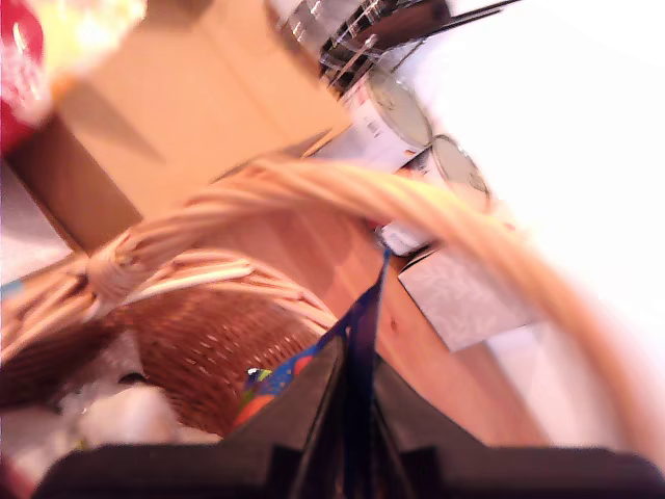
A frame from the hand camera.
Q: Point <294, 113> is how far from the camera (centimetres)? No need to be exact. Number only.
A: 45
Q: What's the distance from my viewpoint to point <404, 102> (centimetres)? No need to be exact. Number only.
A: 51
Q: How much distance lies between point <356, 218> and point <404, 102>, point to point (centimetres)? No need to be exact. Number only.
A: 14
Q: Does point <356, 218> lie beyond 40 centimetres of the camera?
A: Yes
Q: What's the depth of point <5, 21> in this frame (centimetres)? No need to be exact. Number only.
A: 24
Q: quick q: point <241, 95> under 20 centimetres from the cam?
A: No
